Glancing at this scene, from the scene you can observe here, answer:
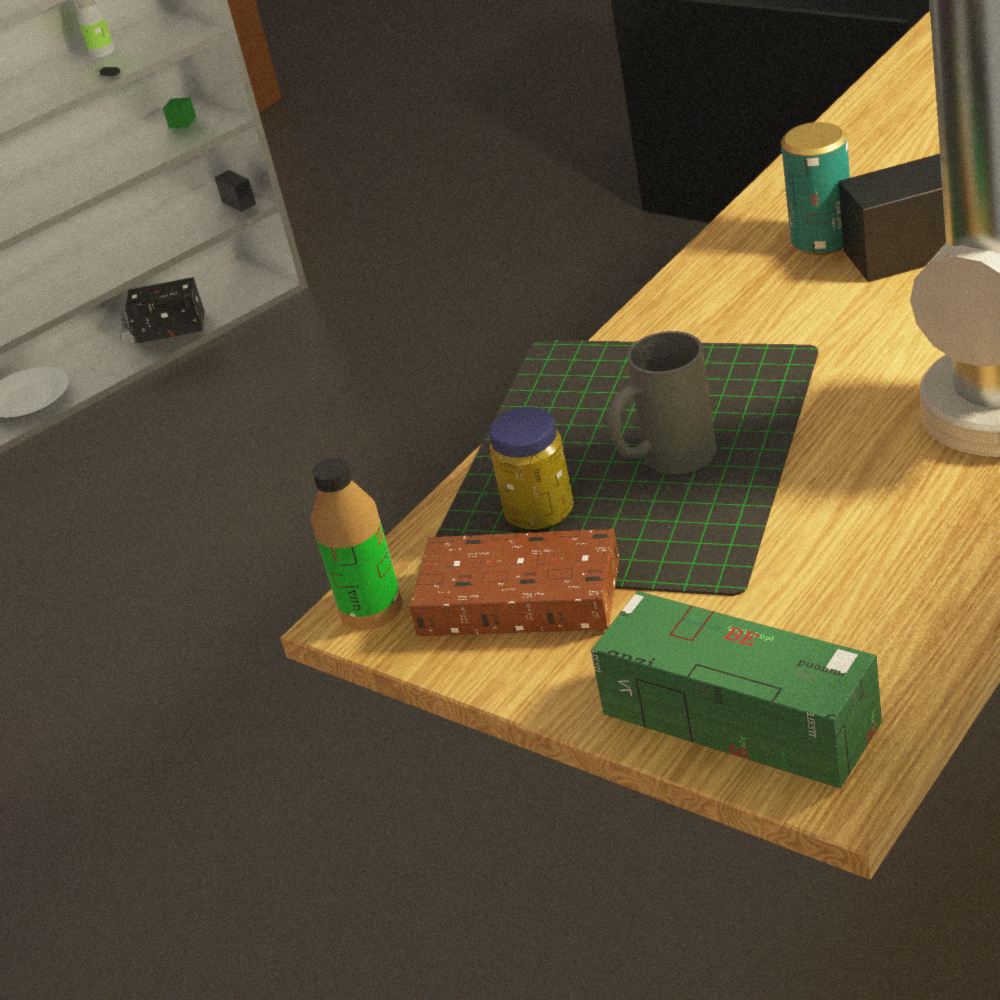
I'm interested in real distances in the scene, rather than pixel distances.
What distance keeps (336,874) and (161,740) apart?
0.39m

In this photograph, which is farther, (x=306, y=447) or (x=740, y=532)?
(x=306, y=447)

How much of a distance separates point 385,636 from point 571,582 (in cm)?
16.9

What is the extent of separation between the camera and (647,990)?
206.4cm

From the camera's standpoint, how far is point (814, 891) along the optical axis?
6.991 feet

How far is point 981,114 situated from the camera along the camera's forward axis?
4.756 feet

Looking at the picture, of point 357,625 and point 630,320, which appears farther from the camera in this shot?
point 630,320

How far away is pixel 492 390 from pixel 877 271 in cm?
126.8

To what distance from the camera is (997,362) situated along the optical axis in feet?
5.11

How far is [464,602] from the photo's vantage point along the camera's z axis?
1.53 m

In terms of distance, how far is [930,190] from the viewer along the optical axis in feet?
6.00

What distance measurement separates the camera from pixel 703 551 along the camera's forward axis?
158.1 cm

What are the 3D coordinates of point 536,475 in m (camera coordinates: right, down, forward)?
(0.031, -0.021, 1.603)

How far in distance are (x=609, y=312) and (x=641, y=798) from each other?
1138 mm

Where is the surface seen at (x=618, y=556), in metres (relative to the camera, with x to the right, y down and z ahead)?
(0.101, 0.048, 1.588)

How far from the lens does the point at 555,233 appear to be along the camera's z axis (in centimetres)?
345.0

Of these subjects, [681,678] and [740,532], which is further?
[740,532]
